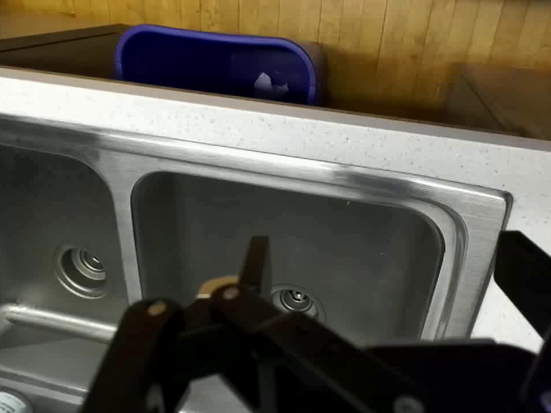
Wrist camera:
With col = 1 - int(2 * x / width), which index would the drain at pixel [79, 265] get, column 0 or column 1?
Answer: column 1
In a selfie-style mirrored version of this photo, is the drain on the left side?
Answer: no
